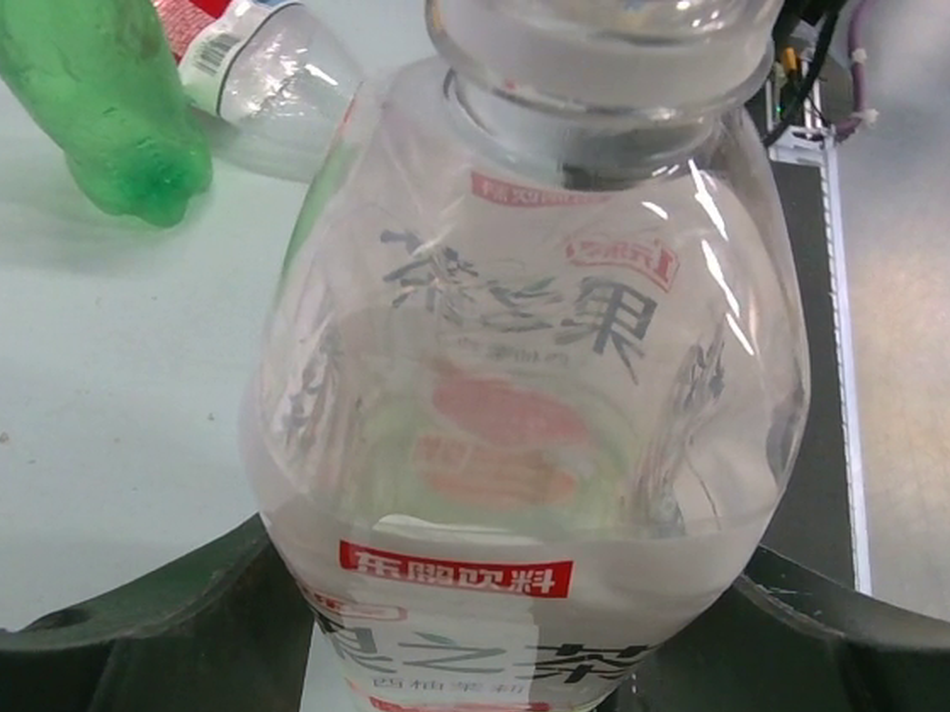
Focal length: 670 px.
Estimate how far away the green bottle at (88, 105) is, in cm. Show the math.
Physical size: about 5.6 cm
Edges: (39, 125), (175, 72)
Size in the image = sqrt((175 - 39)^2 + (125 - 72)^2) = 146 px
Distance from the camera = focal length * physical size / size in the image = 670 * 5.6 / 146 = 25.7 cm
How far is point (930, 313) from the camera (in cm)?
37.9
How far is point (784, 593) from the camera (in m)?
0.086
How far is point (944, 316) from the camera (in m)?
0.380
